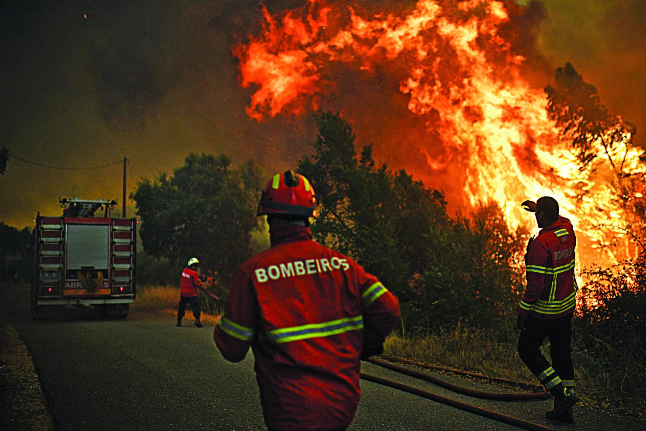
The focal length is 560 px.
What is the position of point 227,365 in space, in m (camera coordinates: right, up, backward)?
(-1.47, -2.30, -8.53)

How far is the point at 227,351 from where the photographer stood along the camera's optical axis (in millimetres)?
2486

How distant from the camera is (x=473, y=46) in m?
16.5

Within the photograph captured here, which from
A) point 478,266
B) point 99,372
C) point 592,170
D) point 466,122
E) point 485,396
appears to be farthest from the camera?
point 466,122

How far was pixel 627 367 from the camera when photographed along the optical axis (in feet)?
21.6

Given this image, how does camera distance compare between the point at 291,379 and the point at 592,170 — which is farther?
the point at 592,170

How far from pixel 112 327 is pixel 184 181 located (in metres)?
18.5

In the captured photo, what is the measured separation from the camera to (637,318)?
7316 mm

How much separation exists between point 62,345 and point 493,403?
8.55 m

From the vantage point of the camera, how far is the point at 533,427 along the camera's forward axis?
196 inches

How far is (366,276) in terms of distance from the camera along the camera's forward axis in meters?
2.57

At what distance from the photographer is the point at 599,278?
26.3 feet

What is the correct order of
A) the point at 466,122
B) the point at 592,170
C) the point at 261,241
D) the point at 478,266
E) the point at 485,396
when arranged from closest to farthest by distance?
the point at 485,396 < the point at 478,266 < the point at 592,170 < the point at 466,122 < the point at 261,241

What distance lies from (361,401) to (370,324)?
4.00 meters

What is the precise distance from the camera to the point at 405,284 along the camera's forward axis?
12.7m

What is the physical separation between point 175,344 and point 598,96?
1134 centimetres

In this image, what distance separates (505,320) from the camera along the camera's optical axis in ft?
33.8

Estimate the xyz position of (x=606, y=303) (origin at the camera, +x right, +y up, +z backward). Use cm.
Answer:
(400, -124, -782)

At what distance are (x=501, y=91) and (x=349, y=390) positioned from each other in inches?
560

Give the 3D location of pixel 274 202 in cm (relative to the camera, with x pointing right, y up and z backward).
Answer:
(-23, 6, -265)

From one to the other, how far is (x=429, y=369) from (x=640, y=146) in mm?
8065

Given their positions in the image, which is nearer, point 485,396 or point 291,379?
point 291,379

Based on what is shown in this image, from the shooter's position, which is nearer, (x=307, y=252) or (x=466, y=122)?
(x=307, y=252)
